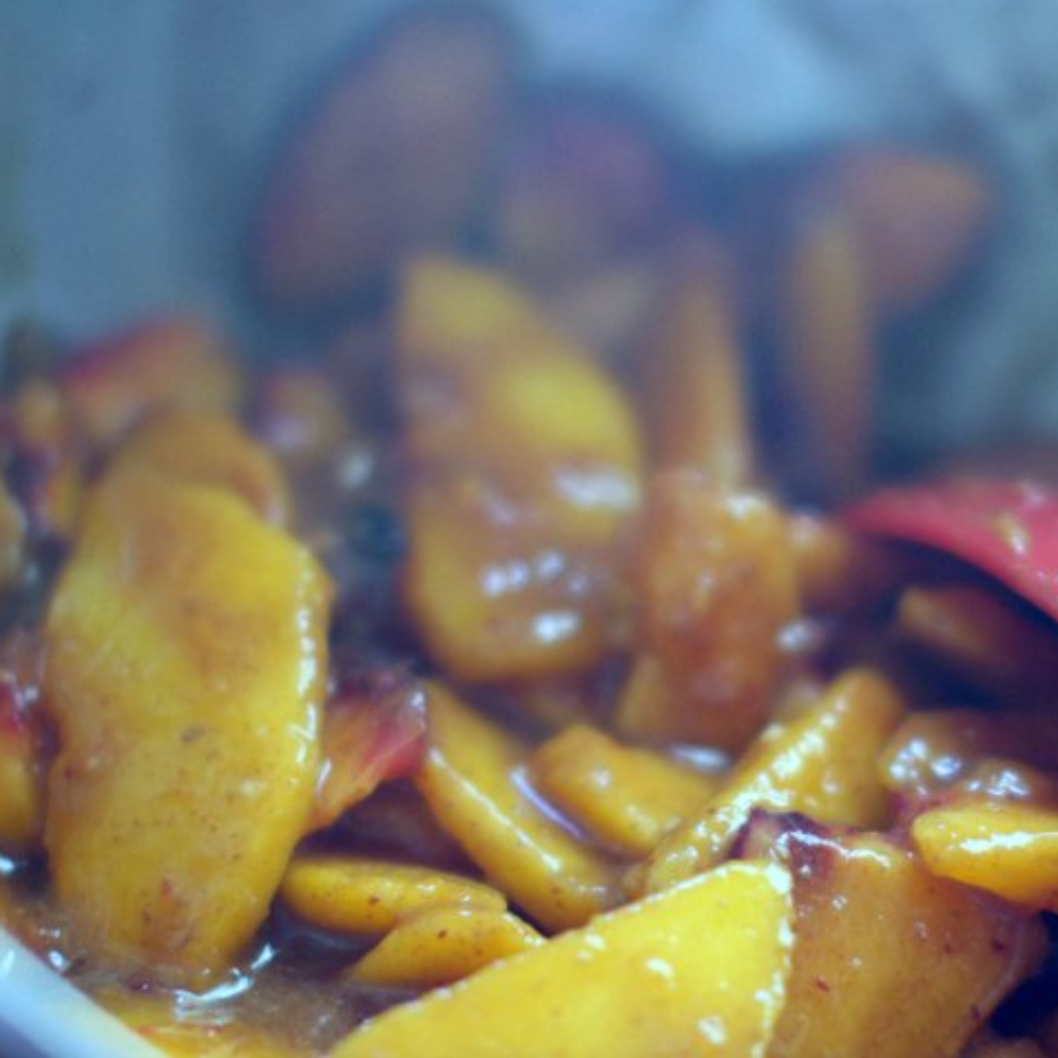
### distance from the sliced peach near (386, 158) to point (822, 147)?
about 6.7 cm

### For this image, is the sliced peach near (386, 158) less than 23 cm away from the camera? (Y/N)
N

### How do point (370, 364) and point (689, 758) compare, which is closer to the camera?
point (689, 758)

